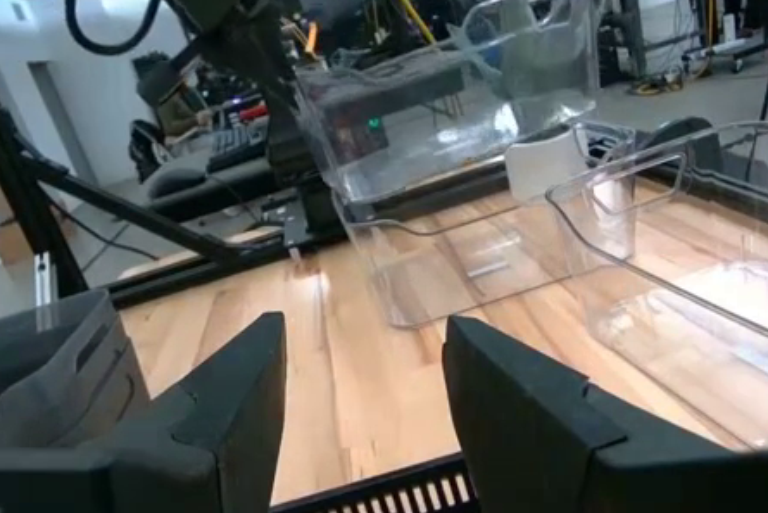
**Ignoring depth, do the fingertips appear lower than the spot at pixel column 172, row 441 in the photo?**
No.

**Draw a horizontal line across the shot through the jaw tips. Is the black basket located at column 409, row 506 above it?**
No.

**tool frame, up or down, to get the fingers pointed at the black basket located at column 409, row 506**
Move the gripper down.

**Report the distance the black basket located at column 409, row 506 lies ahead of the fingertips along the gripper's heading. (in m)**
Still 0.105 m.

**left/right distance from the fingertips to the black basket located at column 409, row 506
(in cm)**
Approximately 3.2 cm to the right.

